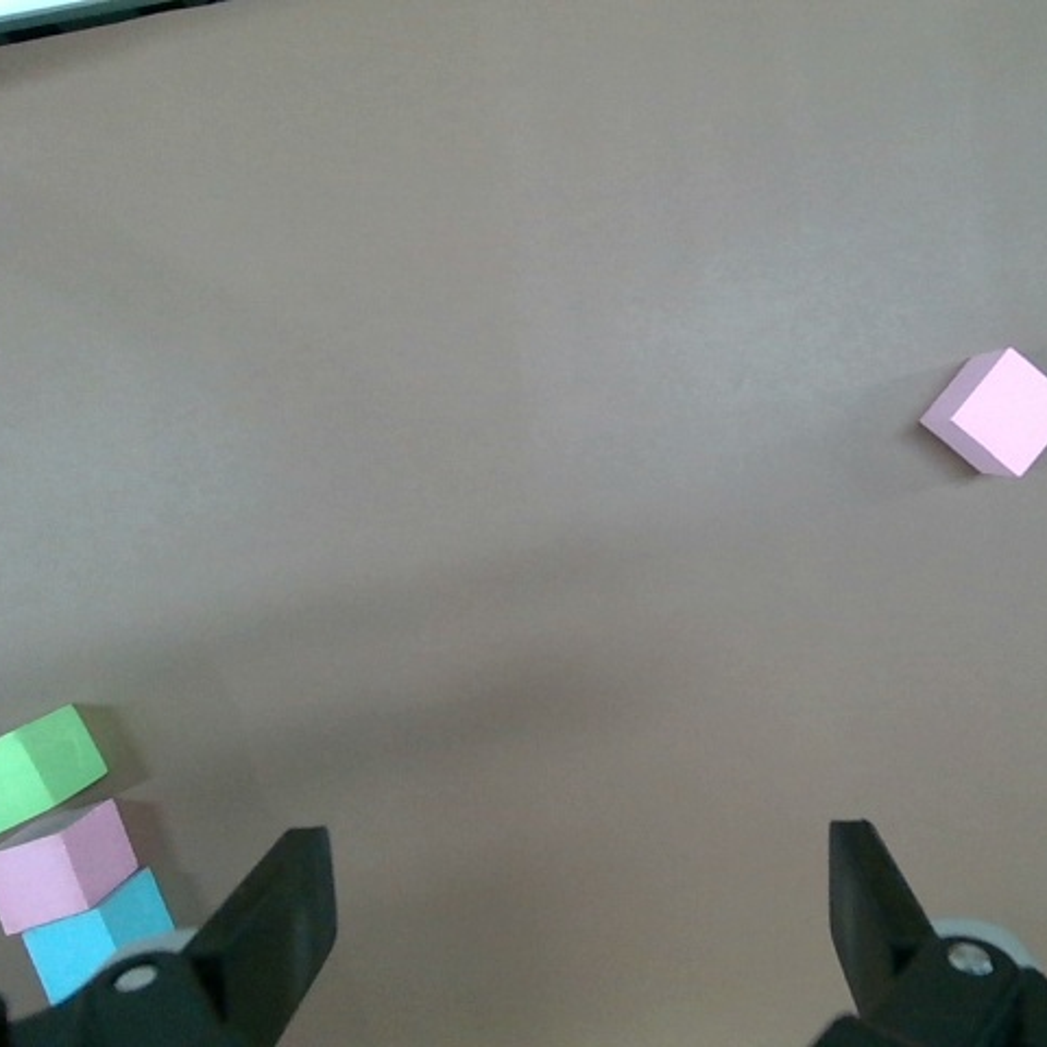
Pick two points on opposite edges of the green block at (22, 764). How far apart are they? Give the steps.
Physical span ≈ 6.0 cm
Edges: (7, 733), (46, 812)
Apparent span = sqrt((46 - 7)^2 + (812 - 733)^2) = 88 px
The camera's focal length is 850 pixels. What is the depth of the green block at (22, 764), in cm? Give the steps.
Depth = focal length * physical span / apparent span = 850 * 6.0 / 88 = 58.0 cm
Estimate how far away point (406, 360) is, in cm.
60.2
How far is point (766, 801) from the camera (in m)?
0.638
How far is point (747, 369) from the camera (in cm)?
60.0
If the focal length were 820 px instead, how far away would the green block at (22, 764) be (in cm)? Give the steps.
Depth = focal length * physical span / apparent span = 820 * 6.0 / 88 = 55.9 cm
